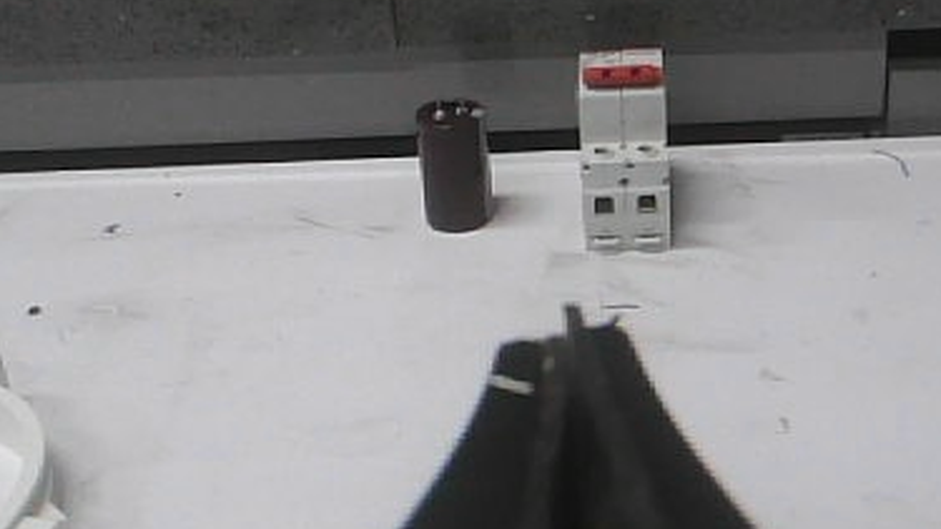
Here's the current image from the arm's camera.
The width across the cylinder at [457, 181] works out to 2.9 centimetres.
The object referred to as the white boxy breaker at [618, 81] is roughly 8.0 centimetres long.
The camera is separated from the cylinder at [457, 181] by 52.2 centimetres.
